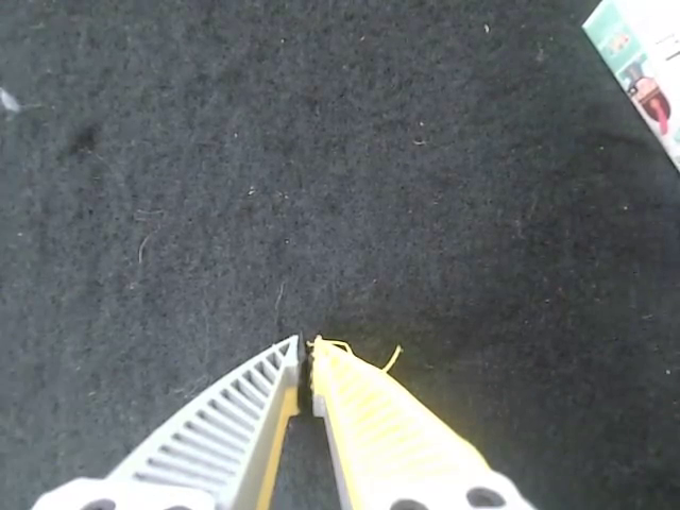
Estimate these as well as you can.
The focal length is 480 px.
Roughly how much farther back than the point at (391,441) is the point at (184,213)?
[A] 3.3 cm [B] 5.5 cm
=> B
Let me check the distance from the point at (142,86) to the point at (64,456).
[A] 10.8 cm [B] 16.1 cm
=> A
From this vantage point, how far off is the point at (254,342)?
[A] 29.2 cm [B] 63.6 cm [C] 13.4 cm [D] 138.4 cm
=> C
From this vantage point, how far off is the point at (64,456)?
[A] 19.6 cm [B] 13.3 cm
=> B
Figure out the depth difference between the point at (142,86) and the closer point at (373,394)
[A] 4.8 cm [B] 3.3 cm
=> A
